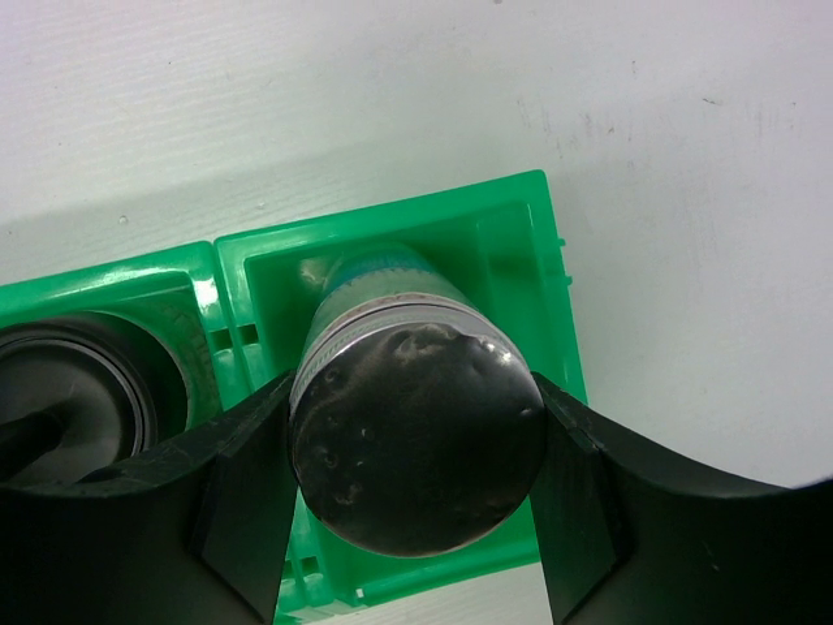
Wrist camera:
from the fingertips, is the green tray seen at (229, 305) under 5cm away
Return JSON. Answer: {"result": false}
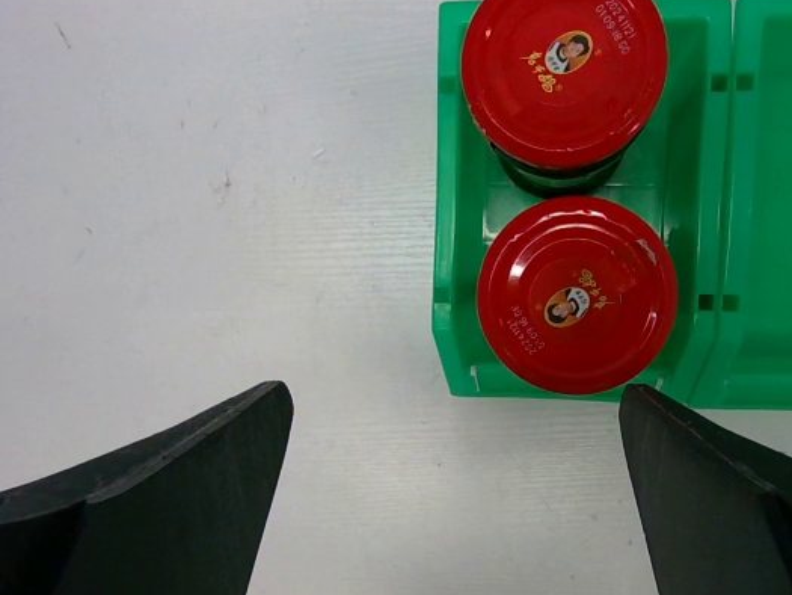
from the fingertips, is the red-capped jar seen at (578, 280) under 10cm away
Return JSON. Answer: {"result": true}
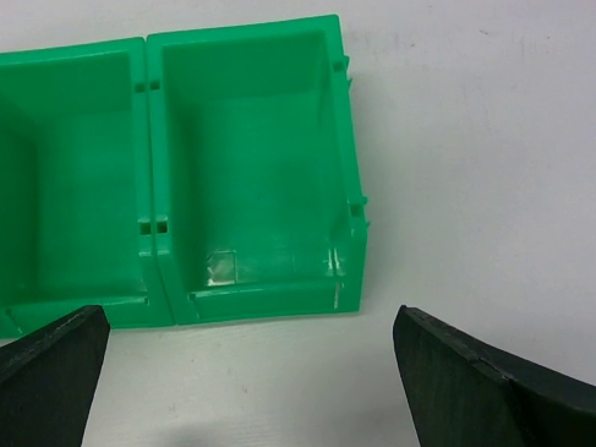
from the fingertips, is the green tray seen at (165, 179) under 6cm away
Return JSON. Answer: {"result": false}
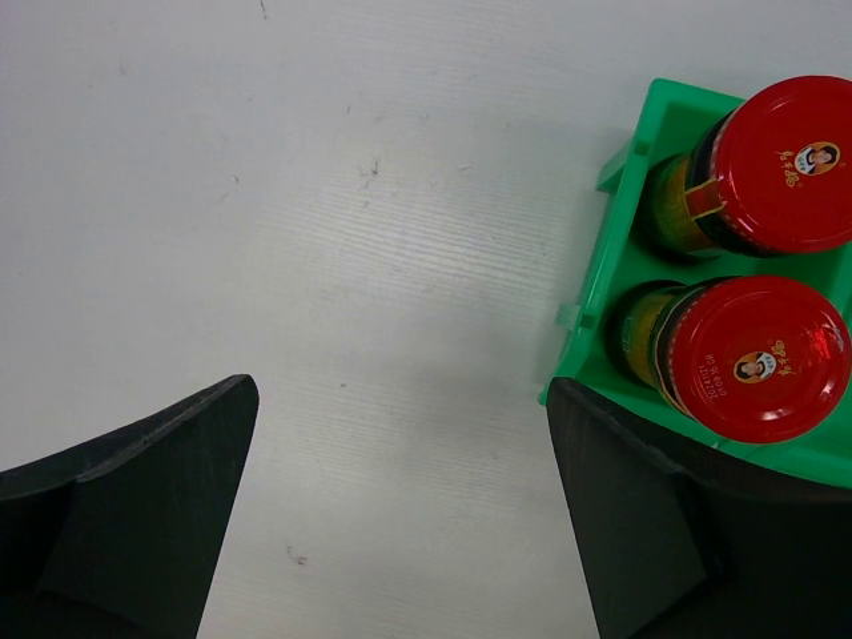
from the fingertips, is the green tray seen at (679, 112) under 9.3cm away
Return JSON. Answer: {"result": false}
